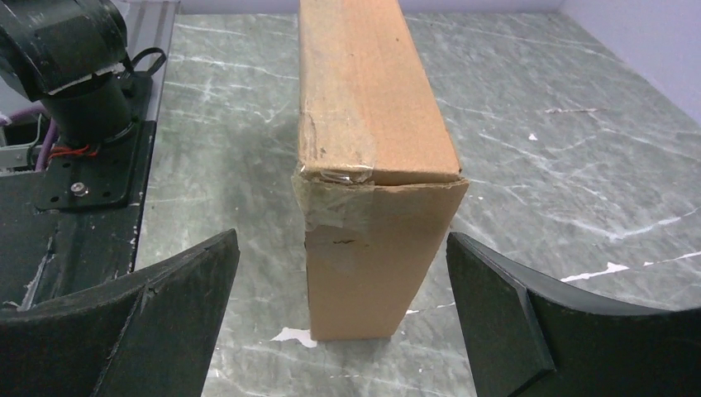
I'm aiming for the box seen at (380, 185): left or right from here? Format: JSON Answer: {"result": "right"}
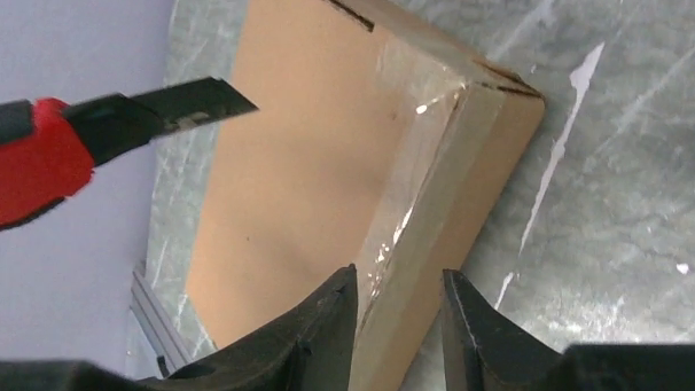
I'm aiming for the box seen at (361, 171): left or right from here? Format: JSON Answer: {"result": "left"}
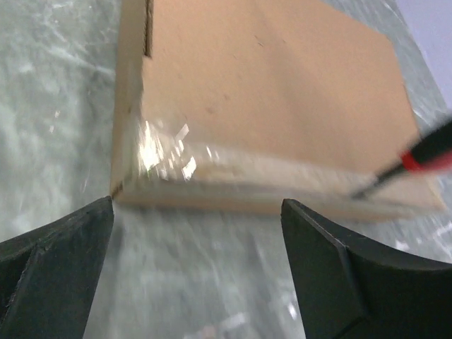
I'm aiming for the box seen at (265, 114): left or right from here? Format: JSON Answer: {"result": "right"}
